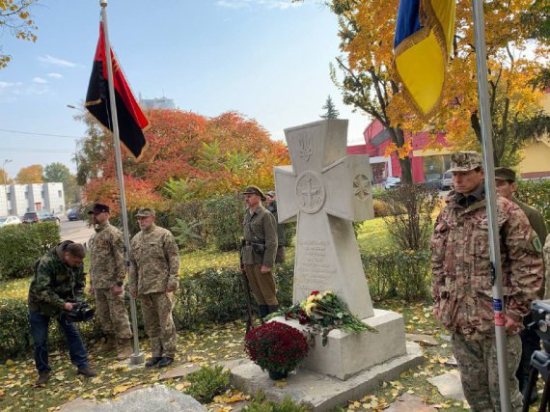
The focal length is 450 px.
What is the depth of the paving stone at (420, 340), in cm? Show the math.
Endpoints: (406, 338), (438, 341)
Real size ≈ 37.3 cm
Size in the image = √((438 - 406)² + (341 - 338)²) = 32 px
Distance = focal length × real size / size in the image = 450 × 37.3 / 32 = 524.5 cm
